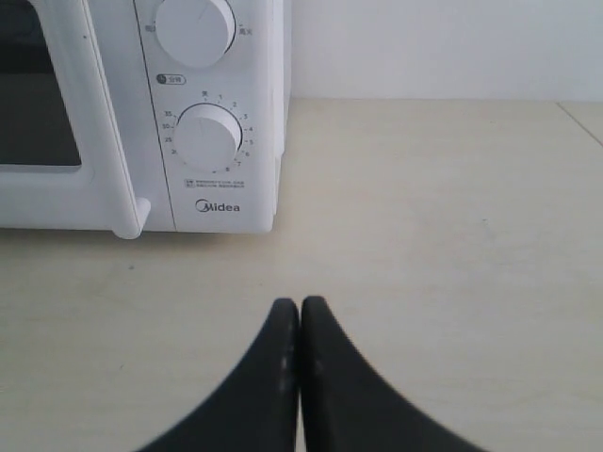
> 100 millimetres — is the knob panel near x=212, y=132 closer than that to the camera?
no
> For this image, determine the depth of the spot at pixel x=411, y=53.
Depth: 615 millimetres.
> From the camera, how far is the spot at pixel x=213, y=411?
It's about 69 millimetres away.
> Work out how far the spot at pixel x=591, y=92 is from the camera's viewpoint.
About 640 millimetres.
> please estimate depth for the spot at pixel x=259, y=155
The depth is 341 millimetres.
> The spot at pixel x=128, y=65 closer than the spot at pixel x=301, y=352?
no
